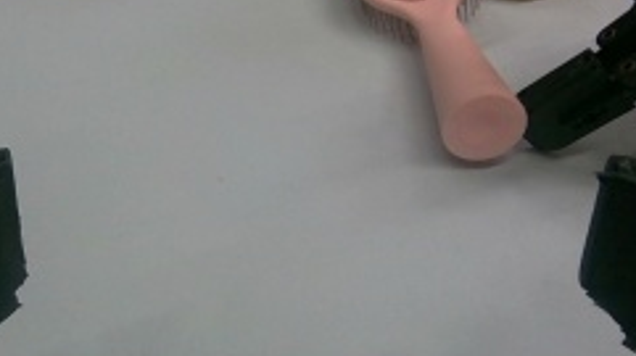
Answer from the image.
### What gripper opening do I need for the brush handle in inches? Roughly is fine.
1in

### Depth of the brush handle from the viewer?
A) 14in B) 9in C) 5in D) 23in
B

